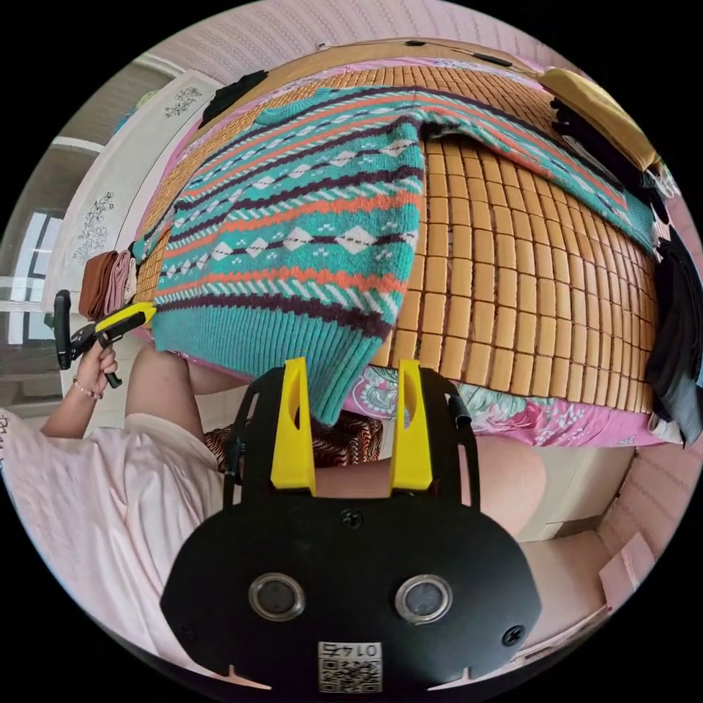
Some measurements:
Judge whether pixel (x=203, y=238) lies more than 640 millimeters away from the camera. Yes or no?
no
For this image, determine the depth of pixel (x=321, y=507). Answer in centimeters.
~4.7 centimeters
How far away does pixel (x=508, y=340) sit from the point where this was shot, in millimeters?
~173 millimeters
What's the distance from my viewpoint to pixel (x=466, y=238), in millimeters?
~182 millimeters
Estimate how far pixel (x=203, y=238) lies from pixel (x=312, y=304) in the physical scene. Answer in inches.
~12.3 inches
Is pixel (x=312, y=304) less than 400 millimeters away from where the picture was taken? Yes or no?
yes
